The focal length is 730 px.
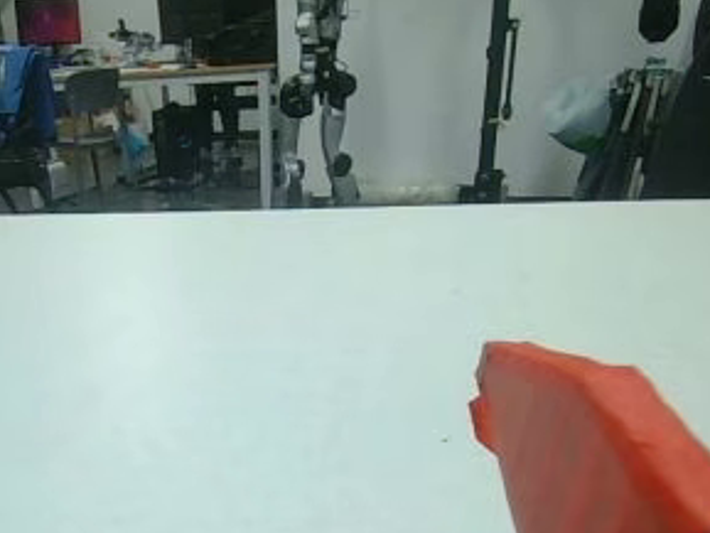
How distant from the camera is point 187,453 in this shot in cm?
27.2

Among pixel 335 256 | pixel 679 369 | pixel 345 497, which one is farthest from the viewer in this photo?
pixel 335 256

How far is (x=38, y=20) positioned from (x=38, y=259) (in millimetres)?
2773

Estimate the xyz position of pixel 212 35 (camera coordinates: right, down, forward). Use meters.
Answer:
(-0.493, -0.770, 2.667)

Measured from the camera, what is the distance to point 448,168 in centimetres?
252.5

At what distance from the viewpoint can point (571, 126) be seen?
88.25 inches

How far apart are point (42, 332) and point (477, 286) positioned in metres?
0.256

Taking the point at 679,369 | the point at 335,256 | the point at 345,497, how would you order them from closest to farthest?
the point at 345,497
the point at 679,369
the point at 335,256

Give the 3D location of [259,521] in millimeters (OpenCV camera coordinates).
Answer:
(-30, 83, 230)

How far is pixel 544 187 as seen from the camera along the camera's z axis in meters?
2.468

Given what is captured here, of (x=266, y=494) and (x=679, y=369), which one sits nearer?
(x=266, y=494)

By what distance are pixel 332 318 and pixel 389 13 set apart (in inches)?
84.61

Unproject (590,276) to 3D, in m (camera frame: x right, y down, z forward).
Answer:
(0.137, 0.009, 0.477)

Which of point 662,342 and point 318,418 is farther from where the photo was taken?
point 662,342

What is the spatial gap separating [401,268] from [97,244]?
9.67 inches

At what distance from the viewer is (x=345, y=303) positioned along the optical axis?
43.5 centimetres

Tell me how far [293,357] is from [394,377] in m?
0.052

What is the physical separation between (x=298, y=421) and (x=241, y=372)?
0.184ft

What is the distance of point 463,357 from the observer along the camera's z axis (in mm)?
362

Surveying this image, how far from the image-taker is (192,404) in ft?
1.018

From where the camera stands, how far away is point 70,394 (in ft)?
1.046

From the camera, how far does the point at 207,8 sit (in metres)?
2.670
